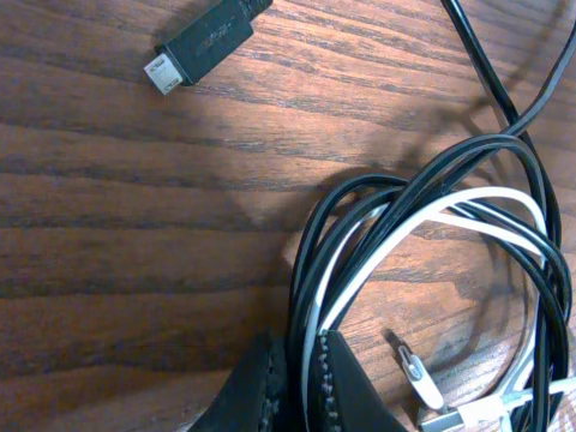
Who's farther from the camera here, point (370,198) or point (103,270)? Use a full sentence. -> In this photo, of point (370,198) and point (103,270), the more distant one is point (370,198).
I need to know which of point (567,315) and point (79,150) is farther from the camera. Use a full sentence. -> Looking at point (567,315) and point (79,150), the one further back is point (567,315).
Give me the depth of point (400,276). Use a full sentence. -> Point (400,276) is at a depth of 12.5 cm.
